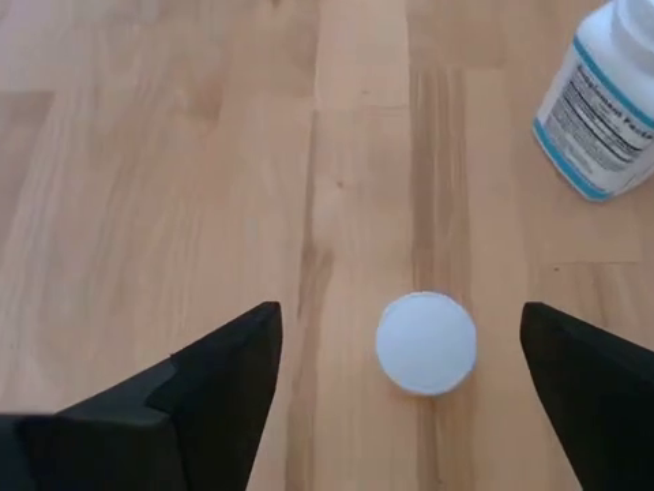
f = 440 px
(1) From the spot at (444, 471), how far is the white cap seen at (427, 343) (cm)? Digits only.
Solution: 7.1
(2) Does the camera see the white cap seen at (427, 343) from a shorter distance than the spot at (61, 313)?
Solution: yes
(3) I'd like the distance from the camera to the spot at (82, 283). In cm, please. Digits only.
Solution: 20.0
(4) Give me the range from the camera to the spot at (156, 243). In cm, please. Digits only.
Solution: 20.2
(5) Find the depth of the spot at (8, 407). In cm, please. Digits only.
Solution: 18.4
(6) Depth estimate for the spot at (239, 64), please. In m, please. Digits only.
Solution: 0.234
